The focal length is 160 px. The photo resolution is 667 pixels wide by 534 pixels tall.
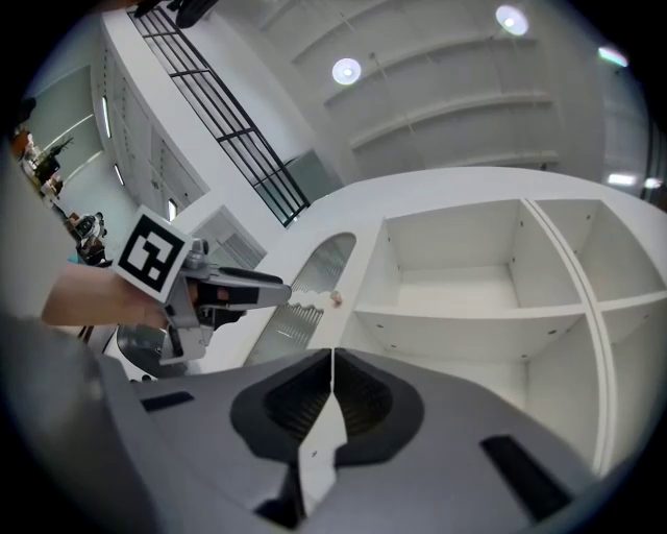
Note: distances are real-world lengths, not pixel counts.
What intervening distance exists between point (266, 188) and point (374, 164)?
3.16 m

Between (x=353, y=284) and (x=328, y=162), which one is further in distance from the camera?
(x=328, y=162)

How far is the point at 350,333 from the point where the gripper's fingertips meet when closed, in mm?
185

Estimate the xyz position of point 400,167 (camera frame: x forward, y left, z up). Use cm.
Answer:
(356.3, -173.9, 262.9)

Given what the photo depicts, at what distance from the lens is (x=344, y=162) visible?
3.55 metres

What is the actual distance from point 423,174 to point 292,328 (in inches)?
63.81

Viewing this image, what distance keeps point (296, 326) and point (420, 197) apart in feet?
3.54

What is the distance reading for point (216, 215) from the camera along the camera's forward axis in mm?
1549

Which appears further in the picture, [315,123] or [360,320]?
[315,123]

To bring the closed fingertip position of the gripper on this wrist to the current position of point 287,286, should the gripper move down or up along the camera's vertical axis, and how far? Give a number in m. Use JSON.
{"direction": "up", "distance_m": 0.028}

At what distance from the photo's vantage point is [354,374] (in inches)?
3.03

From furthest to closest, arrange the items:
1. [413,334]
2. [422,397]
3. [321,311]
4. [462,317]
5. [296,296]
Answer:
[296,296], [321,311], [413,334], [462,317], [422,397]

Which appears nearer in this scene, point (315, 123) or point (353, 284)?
point (353, 284)

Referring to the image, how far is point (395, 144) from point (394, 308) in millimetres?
4549

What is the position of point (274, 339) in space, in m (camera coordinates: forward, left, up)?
(0.349, 0.145, -0.175)

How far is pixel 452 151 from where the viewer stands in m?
2.73

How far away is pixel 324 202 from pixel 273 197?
2.573 ft

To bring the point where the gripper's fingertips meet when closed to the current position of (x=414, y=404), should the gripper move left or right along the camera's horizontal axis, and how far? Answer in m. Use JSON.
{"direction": "right", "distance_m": 0.035}

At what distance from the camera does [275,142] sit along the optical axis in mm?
2436

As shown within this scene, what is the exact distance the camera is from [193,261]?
0.13 m

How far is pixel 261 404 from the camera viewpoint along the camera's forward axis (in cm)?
4.3

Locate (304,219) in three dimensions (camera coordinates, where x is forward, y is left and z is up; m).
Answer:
(2.017, 0.395, 0.632)

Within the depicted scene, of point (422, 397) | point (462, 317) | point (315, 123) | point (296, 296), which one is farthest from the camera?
point (315, 123)

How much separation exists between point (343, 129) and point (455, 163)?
296.6 cm

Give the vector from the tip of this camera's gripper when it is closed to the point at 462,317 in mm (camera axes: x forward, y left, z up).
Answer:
(74, -187, -18)

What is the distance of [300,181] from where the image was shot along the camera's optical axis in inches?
120.20

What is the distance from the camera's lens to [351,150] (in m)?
3.75
